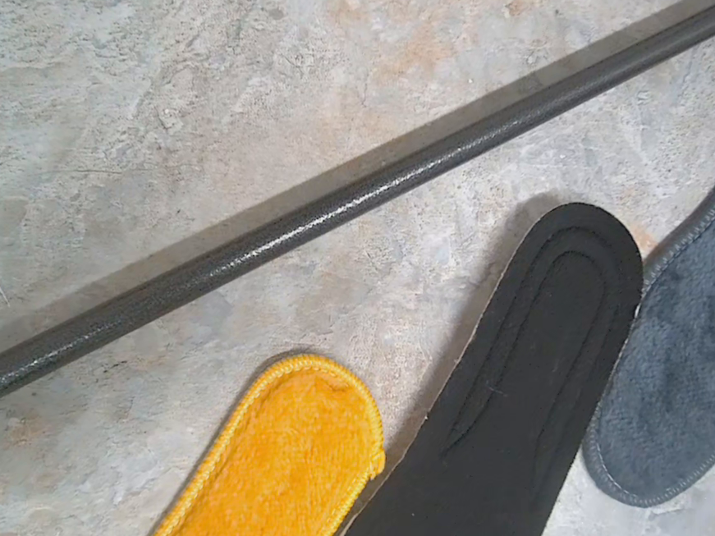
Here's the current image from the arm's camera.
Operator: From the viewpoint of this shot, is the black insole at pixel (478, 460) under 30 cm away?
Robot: yes
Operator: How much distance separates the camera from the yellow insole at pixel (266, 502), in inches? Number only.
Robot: 8
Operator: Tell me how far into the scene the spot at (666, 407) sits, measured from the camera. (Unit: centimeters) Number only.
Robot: 25
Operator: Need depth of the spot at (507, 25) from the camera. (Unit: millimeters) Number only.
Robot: 260
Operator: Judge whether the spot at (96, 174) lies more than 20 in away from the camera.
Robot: no
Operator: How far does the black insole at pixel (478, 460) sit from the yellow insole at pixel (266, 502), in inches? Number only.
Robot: 3
